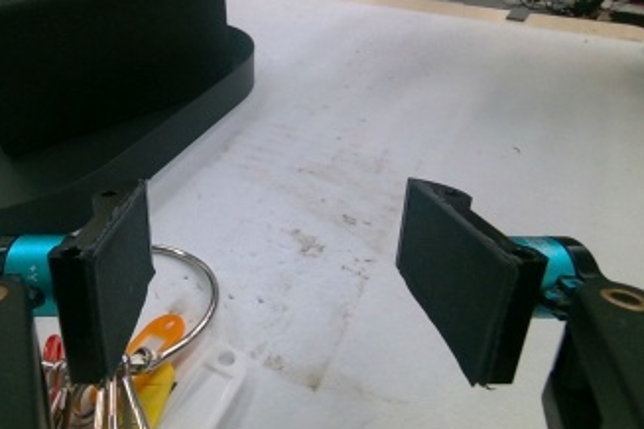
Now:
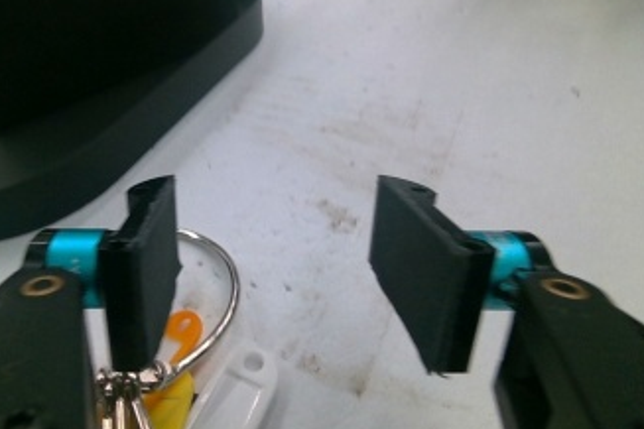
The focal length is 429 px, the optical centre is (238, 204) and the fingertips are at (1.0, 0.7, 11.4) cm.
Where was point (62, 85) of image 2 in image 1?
[73, 119]
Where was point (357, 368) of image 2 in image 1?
[314, 368]
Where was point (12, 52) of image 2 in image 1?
[33, 87]
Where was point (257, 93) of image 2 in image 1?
[244, 136]
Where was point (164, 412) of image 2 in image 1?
[147, 394]
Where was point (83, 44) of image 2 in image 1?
[96, 85]
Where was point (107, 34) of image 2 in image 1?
[118, 78]
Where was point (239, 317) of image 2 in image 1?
[216, 322]
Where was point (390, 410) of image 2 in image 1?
[340, 402]
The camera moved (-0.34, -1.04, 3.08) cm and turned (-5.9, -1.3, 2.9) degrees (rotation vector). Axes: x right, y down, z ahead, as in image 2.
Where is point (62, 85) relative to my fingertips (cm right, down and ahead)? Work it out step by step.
Match in image 1: (73, 119)
Lens distortion: small
Corrected for the turn = (73, 119) rotated by (5.9, 1.3, -2.9) degrees = (75, 81)
Parallax in x = 75 - 62 = 13 px
Pixels from centre = 75 - 238 = -163 px
Depth = (focal length × move right - pixels from centre × move ahead) / parallax = (429 × (-0.34) - (-163) × 3.08) / 13 = (-145.86 - (-502.04)) / 13 = 356.18 / 13 = 27.4 cm
Right of the camera ≈ -11.4 cm
Down from the camera ≈ -7.7 cm
From the fingertips = (right, down, depth) - fingertips = (-11.4, -7.7, 27.4) - (1.0, 0.7, 11.4) = (-12.4, -8.4, 16.0) cm
Is that point where the fingertips would close? no
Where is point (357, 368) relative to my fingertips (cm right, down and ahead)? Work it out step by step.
Match in image 1: (314, 368)
Lens distortion: small
Corrected for the turn = (314, 368) rotated by (5.9, 1.3, -2.9) degrees = (328, 316)
Parallax in y = 316 - 368 = -52 px
Pixels from centre = 316 - 204 = 112 px
Depth = (focal length × move down - pixels from centre × move ahead) / parallax = (429 × (-1.04) - 112 × 3.08) / (-52) = (-446.16 - 344.96) / (-52) = -791.12 / (-52) = 15.2 cm
Right of the camera = (x - centre x) × depth / focal length = (357 - 238) × 15.2 / 429 = 4.2 cm
Down from the camera = (y - centre y) × depth / focal length = (368 - 204) × 15.2 / 429 = 5.8 cm
From the fingertips = (right, down, depth) - fingertips = (4.2, 5.8, 15.2) - (1.0, 0.7, 11.4) = (3.2, 5.1, 3.8) cm
Is that point where the fingertips would close? no
